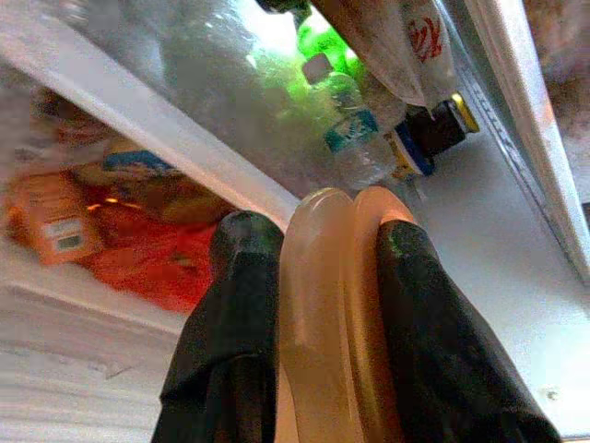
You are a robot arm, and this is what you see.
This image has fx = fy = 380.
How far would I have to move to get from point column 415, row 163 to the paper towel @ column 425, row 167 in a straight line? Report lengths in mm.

not in this picture

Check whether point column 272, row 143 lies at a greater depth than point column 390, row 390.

yes

